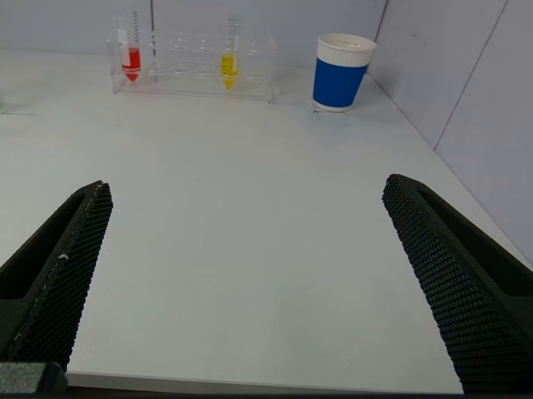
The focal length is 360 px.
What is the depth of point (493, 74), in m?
0.353
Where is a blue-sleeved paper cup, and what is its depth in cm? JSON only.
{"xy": [346, 50], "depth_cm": 45.6}
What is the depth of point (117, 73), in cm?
52.6
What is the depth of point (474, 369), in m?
0.078
